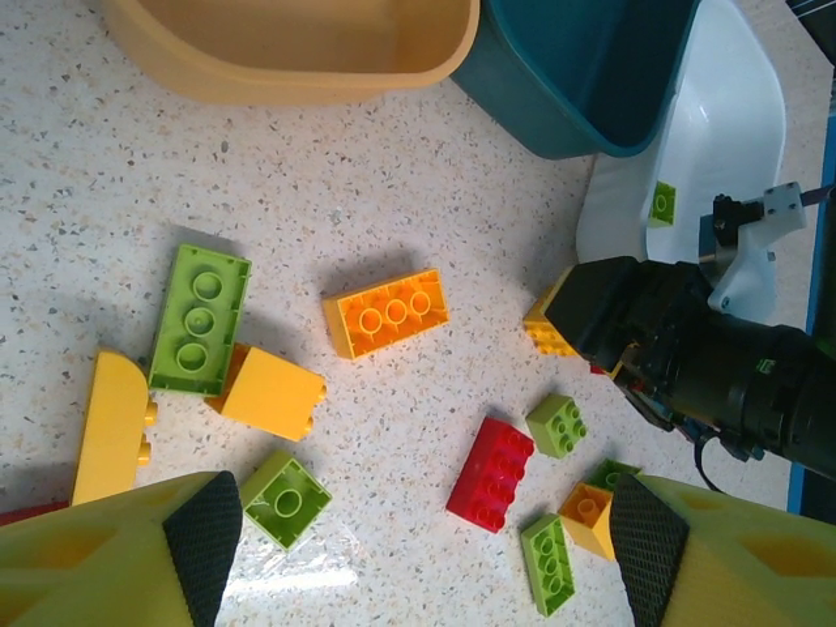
Viewed in portrait after a clockwise quarter-turn, does the green square brick at column 664, row 201 lie toward the top or bottom? Answer: bottom
To centre the small green brick at column 284, row 495 in the photo, should the camera be panned right or left? Answer: left
If you rotated this photo by 180 degrees, would the green square brick at column 664, row 201 be the higher of the two, compared with the small green brick at column 284, row 495? Answer: no
Making a collage where they overlap and the real depth order is kept, which of the green square brick at column 664, row 201 or the small green brick at column 284, row 495 goes in front? Answer: the small green brick
To centre the small green brick at column 284, row 495 in a zoomed-in view, which direction should the view window pan, right or left? Answer: left
